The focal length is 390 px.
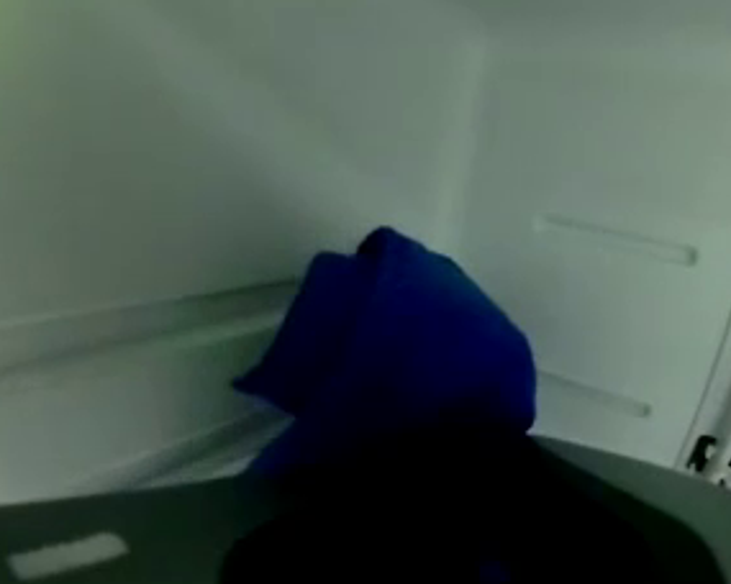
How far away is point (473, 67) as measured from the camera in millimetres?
128

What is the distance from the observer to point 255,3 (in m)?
0.079

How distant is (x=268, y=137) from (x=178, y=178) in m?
0.025

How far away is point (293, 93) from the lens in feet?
0.315

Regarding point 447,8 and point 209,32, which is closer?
point 209,32

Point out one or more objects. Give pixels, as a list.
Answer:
- dark blue cloth [396, 329]

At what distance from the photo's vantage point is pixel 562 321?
0.413 ft

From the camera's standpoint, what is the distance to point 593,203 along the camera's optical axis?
110mm

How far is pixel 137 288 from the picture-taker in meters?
0.086

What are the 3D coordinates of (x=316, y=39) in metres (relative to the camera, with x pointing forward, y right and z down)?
(0.093, -0.016, -0.066)

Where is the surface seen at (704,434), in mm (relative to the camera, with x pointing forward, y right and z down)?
(96, 109, 53)

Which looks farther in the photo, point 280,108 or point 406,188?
point 406,188

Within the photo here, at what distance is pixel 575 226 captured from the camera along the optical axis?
11.6 cm

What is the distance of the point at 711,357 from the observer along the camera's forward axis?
0.302 ft

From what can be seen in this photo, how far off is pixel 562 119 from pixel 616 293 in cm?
6.4

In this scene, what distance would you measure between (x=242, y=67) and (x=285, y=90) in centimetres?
1.3

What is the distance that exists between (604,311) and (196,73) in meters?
0.135
